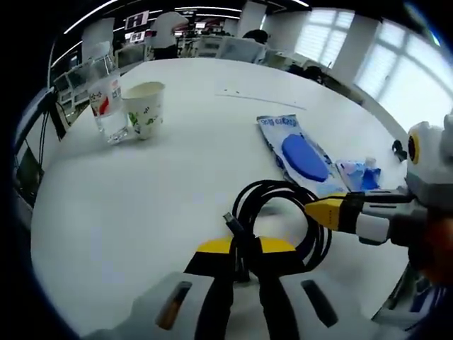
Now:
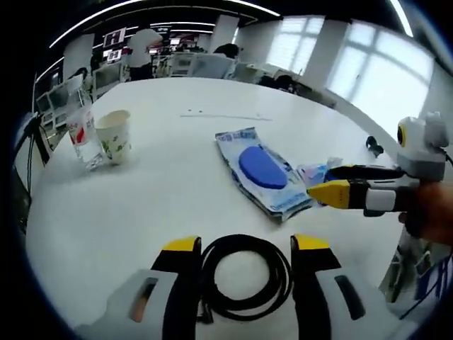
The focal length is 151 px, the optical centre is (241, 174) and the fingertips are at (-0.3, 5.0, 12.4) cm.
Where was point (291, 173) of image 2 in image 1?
[331, 167]
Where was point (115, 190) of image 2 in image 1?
[142, 167]
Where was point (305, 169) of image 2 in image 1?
[344, 165]
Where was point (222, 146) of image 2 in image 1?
[265, 130]
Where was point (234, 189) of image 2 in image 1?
[278, 176]
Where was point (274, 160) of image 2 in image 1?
[316, 151]
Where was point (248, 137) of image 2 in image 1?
[290, 124]
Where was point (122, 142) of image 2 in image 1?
[154, 114]
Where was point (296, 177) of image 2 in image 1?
[335, 171]
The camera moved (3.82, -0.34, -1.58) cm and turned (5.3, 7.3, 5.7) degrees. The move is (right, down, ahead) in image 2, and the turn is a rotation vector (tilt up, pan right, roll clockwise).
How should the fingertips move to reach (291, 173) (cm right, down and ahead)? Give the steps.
Same point in image 1: (331, 167)
Lens distortion: too large to triangulate
Estimated depth ≈ 29.1 cm
Right of the camera ≈ 9.9 cm
Down from the camera ≈ -0.2 cm
From the fingertips = (right, down, depth) - fingertips = (9.9, -0.2, 29.1) - (-0.3, 5.0, 12.4) = (10.2, -5.2, 16.7) cm
Would the fingertips close on that exact spot? no
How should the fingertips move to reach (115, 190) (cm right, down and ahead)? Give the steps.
Same point in image 1: (142, 167)
Lens distortion: too large to triangulate
Estimated depth ≈ 17.3 cm
Right of the camera ≈ -19.8 cm
Down from the camera ≈ 2.4 cm
From the fingertips = (right, down, depth) - fingertips = (-19.8, 2.4, 17.3) - (-0.3, 5.0, 12.4) = (-19.5, -2.6, 4.9) cm
Would the fingertips close on that exact spot? no
